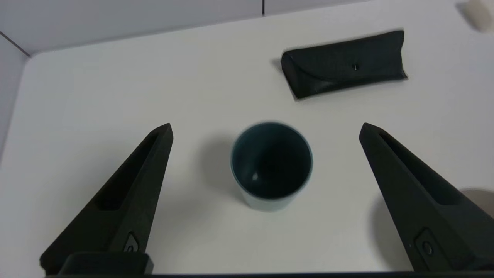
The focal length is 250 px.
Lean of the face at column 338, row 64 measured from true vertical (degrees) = 69
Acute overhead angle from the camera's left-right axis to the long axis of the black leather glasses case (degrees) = 9
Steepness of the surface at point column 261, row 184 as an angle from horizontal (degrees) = 3
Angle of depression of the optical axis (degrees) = 66
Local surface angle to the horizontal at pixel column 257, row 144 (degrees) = 85
